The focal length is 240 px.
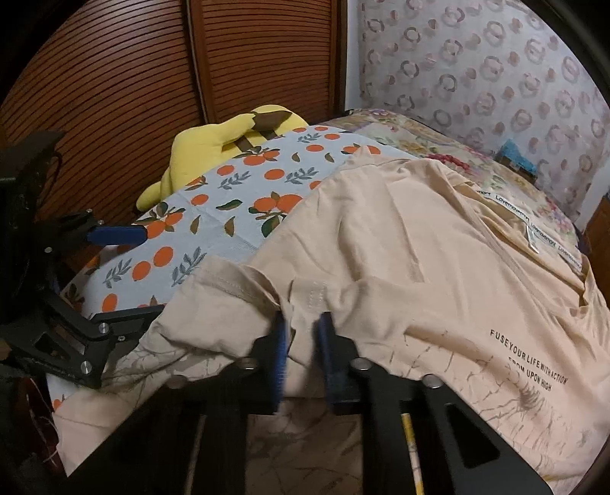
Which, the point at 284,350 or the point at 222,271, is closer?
the point at 284,350

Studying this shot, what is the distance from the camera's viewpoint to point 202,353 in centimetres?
12.0

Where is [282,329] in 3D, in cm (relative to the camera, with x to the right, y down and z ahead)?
(-1.0, 3.3, 10.6)

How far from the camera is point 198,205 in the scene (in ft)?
0.70

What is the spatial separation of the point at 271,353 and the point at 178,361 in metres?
0.07

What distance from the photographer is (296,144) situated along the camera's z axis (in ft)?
0.92

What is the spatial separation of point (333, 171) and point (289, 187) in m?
0.05

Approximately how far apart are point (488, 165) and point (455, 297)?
1074 millimetres

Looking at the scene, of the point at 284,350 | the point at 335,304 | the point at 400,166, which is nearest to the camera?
the point at 284,350

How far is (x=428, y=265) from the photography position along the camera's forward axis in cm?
15.8

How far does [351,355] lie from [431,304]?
0.08 meters

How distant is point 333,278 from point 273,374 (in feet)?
0.28

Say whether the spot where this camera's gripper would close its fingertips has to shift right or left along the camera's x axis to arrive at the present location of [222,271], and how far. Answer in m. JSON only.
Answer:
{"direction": "left", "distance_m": 0.051}

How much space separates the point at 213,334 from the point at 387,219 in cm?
15.0

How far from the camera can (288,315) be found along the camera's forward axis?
0.12 m

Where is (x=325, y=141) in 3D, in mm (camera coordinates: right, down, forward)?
(29, -156, 285)

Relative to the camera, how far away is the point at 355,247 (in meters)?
0.16

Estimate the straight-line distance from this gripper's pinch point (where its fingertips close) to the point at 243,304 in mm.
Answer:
38

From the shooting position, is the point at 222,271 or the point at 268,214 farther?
the point at 268,214

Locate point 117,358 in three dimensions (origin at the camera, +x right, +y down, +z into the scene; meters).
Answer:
(-0.116, 0.062, 0.103)

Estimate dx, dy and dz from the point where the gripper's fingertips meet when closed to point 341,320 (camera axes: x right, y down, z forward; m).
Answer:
(0.020, -0.002, 0.002)

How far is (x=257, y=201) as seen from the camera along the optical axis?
0.694 feet

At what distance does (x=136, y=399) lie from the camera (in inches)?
3.88

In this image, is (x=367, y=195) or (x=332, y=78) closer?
(x=367, y=195)

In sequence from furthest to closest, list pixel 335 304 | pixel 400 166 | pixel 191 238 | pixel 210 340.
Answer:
pixel 400 166
pixel 191 238
pixel 335 304
pixel 210 340

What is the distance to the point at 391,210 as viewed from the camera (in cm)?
18.5

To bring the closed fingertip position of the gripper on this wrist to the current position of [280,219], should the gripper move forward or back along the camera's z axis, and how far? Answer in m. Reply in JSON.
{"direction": "forward", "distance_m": 0.065}
